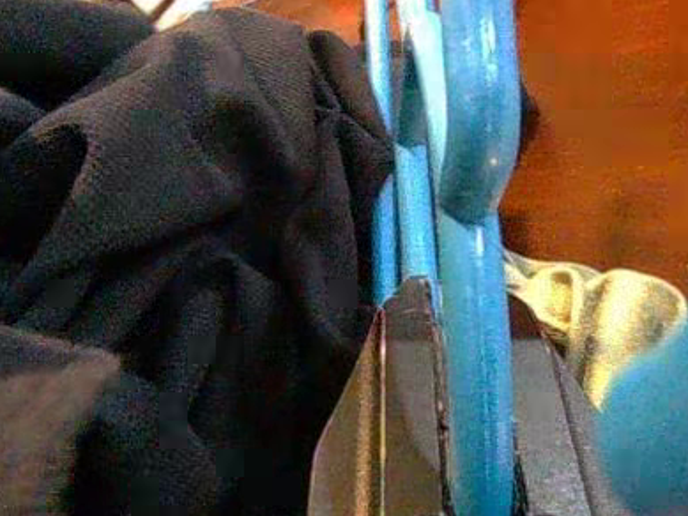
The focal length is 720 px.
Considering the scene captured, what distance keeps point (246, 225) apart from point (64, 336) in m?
0.04

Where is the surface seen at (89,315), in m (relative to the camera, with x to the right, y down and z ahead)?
(-0.034, 0.007, 0.098)

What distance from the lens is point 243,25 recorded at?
0.12 meters

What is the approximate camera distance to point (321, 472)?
68 mm

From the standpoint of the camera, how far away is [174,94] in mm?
105

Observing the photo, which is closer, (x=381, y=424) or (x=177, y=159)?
(x=381, y=424)

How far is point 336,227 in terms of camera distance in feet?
0.40

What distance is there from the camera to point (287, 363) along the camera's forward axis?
0.381 feet

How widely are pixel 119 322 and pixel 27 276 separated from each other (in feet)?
0.04

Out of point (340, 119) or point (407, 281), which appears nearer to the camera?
point (407, 281)

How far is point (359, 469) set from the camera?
0.219 feet

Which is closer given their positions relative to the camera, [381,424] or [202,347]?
[381,424]

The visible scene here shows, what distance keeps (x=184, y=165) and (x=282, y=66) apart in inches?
1.18

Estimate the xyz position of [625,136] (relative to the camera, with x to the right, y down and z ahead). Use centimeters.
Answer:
(12.6, -5.4, 31.1)

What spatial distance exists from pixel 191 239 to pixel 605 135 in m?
0.26

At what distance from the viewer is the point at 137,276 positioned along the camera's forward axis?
103 millimetres

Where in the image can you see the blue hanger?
(473, 36)

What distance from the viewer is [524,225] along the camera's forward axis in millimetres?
314
